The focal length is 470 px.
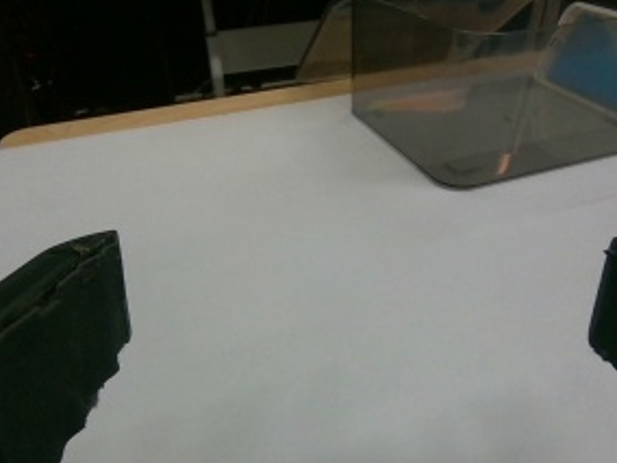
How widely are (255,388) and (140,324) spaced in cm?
6.6

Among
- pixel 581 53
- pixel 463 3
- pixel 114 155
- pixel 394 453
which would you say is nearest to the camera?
pixel 394 453

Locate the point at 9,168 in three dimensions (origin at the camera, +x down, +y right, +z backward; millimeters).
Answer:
(-46, -220, -346)

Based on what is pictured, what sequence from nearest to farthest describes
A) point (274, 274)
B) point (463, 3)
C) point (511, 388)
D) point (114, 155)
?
point (511, 388) → point (274, 274) → point (114, 155) → point (463, 3)

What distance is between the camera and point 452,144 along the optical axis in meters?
0.29

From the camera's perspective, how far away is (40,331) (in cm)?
6.2

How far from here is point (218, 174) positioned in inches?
12.95

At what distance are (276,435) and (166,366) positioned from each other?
58 mm

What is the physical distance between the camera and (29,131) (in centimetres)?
45.1

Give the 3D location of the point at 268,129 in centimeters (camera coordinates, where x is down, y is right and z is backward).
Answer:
(-8.4, -3.3, -39.0)

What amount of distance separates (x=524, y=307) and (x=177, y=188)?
222 mm

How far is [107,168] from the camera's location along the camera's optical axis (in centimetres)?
34.0

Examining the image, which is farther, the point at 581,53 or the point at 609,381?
the point at 581,53

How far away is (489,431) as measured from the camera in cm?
17.0

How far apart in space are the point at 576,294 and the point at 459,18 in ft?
0.96

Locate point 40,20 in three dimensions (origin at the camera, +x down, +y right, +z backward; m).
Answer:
(-0.734, -0.933, -1.637)

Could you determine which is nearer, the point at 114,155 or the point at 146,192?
the point at 146,192

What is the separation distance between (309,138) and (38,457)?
33.1cm

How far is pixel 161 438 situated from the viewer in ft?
0.56

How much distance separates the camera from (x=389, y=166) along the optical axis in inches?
13.13

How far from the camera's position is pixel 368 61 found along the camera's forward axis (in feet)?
1.19

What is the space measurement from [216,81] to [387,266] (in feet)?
5.10

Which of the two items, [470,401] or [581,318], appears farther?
[581,318]
